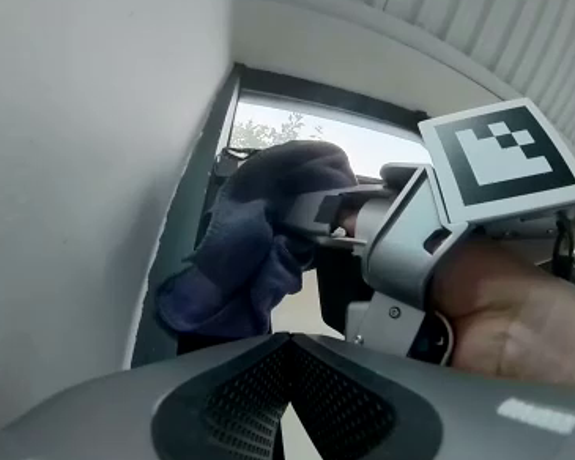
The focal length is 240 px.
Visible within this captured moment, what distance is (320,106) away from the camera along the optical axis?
3.271 ft

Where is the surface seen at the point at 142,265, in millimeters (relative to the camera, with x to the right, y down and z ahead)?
(-112, 28, 168)

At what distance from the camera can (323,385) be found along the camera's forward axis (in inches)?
3.26

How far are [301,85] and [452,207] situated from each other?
1.075 m

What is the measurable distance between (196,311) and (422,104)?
55.14 inches

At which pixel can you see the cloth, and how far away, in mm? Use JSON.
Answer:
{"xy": [259, 227], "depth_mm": 162}

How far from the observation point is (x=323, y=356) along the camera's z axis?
86mm

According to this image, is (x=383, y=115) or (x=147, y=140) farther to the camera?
(x=383, y=115)

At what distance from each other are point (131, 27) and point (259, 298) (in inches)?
7.39

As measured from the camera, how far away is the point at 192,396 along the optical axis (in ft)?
0.193

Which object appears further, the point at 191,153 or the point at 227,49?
the point at 227,49

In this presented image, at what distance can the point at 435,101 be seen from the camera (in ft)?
3.472

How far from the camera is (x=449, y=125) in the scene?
10.4 cm

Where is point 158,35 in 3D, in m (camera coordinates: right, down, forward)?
(-0.101, -0.151, 0.140)

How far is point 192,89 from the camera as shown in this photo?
28.2 centimetres

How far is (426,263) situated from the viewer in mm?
88

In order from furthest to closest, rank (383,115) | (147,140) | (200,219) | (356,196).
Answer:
(383,115), (200,219), (147,140), (356,196)

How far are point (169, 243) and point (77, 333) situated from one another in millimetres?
117
